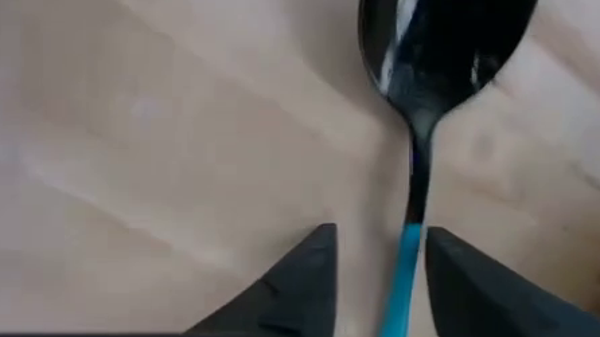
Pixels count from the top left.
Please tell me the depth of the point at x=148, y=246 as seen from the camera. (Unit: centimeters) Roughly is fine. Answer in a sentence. The camera is separated from the point at x=148, y=246 by 11 cm.
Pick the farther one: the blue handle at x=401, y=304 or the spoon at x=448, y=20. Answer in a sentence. Of the two, the blue handle at x=401, y=304 and the spoon at x=448, y=20, the farther is the blue handle.
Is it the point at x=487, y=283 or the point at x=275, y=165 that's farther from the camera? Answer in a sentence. Measured from the camera, the farther of the point at x=487, y=283 and the point at x=275, y=165 is the point at x=275, y=165.
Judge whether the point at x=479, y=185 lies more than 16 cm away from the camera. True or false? False
